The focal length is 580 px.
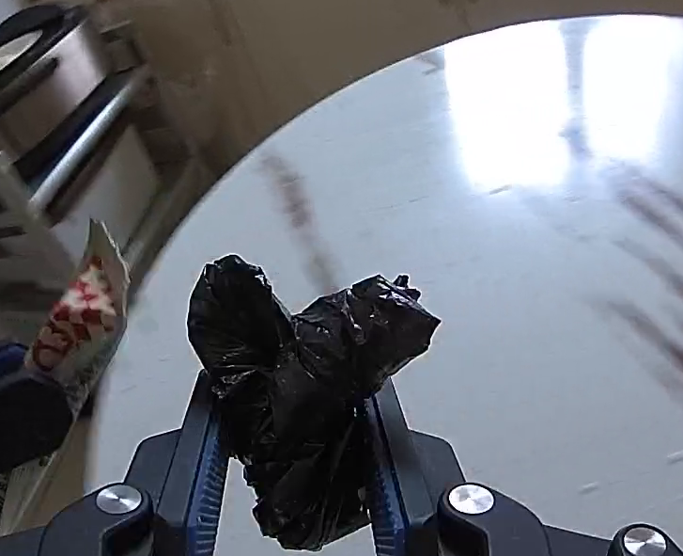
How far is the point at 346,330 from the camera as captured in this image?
9.9cm

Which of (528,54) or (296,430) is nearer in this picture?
(296,430)

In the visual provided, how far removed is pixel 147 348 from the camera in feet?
0.942

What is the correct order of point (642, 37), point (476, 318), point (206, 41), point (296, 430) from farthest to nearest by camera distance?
1. point (206, 41)
2. point (642, 37)
3. point (476, 318)
4. point (296, 430)

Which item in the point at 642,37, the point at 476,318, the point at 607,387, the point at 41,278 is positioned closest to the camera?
the point at 607,387

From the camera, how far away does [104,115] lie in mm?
851

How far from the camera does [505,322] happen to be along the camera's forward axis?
242 mm

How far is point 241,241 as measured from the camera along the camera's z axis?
1.065ft

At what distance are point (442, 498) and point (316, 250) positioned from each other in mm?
231

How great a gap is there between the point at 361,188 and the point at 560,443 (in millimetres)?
185

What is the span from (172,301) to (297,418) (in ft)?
0.728

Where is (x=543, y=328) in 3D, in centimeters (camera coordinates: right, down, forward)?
(8.5, 2.2, 23.4)

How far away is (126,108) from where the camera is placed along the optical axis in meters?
0.941

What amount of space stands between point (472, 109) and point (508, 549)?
0.327 m

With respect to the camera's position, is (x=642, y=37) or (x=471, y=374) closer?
(x=471, y=374)

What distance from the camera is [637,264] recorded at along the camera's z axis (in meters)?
0.241

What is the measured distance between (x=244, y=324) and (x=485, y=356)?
149 millimetres

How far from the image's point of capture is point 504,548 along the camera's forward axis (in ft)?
0.217

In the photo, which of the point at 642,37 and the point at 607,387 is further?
the point at 642,37

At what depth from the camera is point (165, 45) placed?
1.050 metres

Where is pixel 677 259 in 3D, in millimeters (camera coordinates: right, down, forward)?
(155, -7, 236)

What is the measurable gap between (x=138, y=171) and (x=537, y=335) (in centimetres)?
89.6

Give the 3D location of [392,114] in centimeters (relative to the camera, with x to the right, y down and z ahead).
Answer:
(3.5, -10.8, 37.5)
